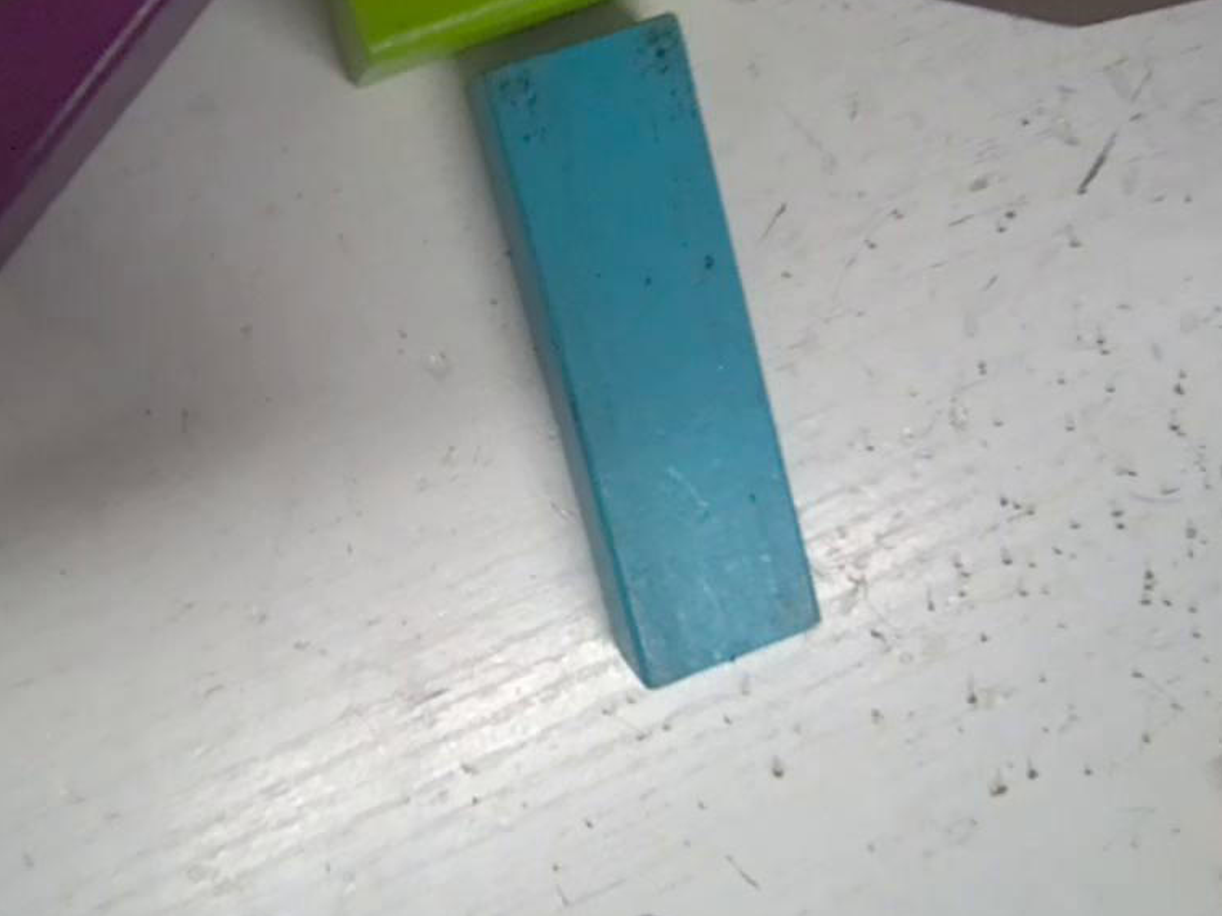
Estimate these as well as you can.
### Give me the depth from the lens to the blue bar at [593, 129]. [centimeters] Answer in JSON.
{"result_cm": 15.4}

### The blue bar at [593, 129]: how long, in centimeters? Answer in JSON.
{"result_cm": 8.9}

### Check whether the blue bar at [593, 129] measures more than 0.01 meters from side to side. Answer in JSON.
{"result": true}

